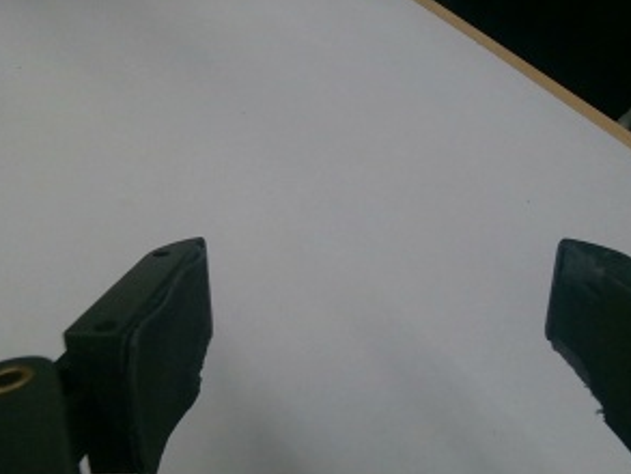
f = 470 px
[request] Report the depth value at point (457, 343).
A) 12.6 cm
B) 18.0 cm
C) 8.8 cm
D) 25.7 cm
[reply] B) 18.0 cm
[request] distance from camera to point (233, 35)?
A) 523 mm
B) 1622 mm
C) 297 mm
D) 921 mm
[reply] C) 297 mm
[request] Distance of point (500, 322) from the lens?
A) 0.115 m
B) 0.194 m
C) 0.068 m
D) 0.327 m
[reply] B) 0.194 m
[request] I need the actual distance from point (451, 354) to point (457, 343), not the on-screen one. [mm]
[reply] 7 mm
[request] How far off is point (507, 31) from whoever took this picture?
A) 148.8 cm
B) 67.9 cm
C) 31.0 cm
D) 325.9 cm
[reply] A) 148.8 cm
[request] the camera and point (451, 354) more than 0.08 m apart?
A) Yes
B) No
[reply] A) Yes
